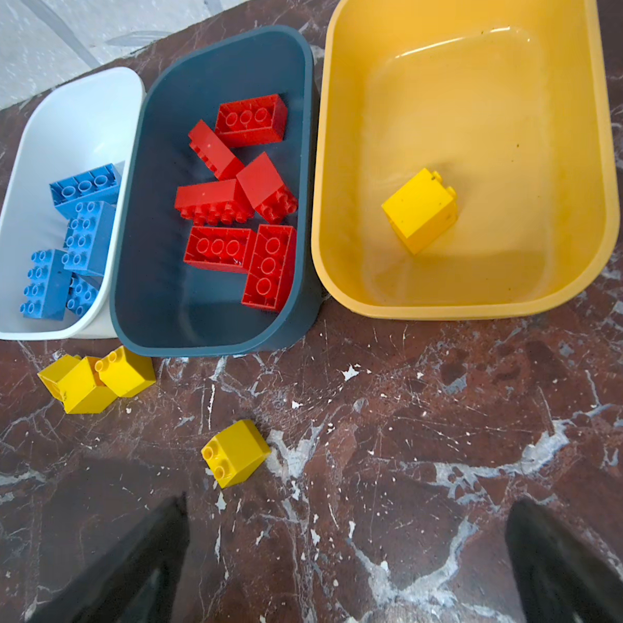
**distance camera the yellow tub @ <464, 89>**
about 28.0 cm

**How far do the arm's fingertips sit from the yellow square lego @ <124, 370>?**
about 28.5 cm

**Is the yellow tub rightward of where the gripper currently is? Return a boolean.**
true

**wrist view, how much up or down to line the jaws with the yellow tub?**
up by 11.3 cm

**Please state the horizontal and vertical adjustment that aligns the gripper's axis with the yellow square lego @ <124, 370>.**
left by 19.3 cm / down by 9.0 cm

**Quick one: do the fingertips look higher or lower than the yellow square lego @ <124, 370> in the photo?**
lower

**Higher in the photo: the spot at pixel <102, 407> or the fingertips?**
the spot at pixel <102, 407>

